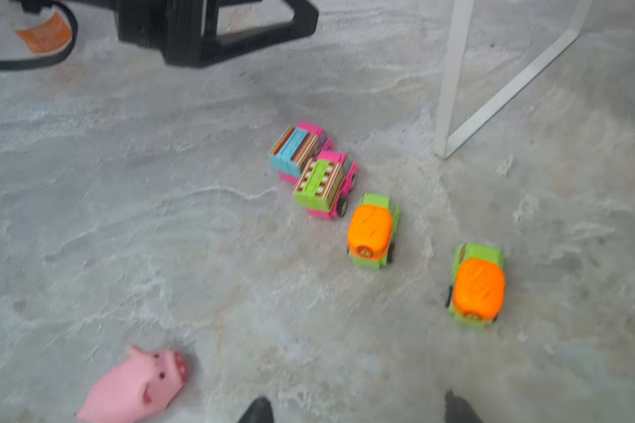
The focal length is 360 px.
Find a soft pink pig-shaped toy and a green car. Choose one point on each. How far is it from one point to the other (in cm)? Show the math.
Soft pink pig-shaped toy: at (136, 389), depth ≈ 18.4 cm
Green car: at (377, 214), depth ≈ 22.1 cm
Difference in the image plane ≈ 14.8 cm
Depth difference = 22.1 - 18.4 = 3.7 cm
Total distance = √(difference in the image plane² + depth difference²) = √(14.8² + 3.7²) = 15.3 cm
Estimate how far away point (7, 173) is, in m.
0.300
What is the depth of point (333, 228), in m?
0.259
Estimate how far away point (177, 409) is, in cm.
20.5
